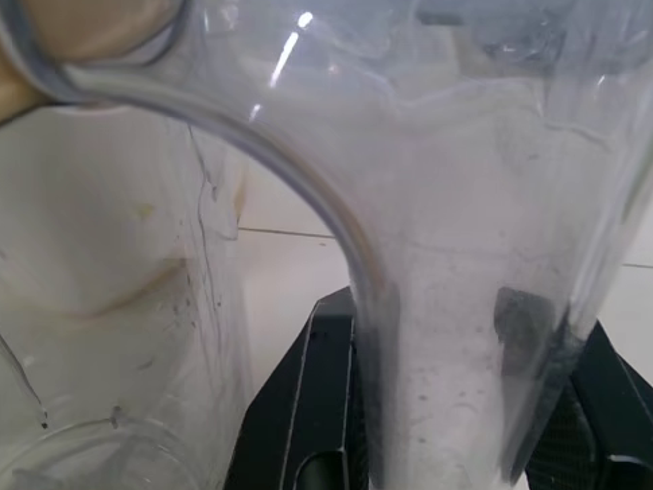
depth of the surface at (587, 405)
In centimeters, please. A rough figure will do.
6 cm
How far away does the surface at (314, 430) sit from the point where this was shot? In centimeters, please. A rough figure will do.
6 cm
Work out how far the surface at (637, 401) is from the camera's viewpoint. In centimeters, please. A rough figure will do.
6 cm
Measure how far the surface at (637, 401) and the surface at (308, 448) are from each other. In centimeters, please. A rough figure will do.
4 cm
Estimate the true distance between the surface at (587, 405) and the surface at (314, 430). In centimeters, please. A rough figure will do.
3 cm
